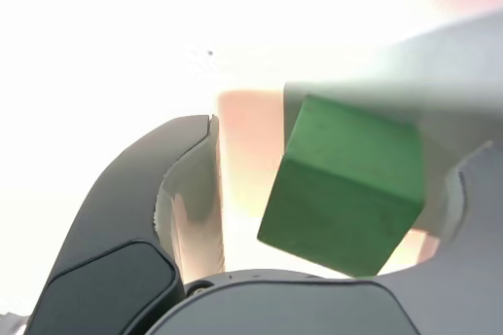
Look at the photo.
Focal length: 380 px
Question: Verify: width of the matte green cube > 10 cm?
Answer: no

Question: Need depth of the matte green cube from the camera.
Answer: 10.4 cm

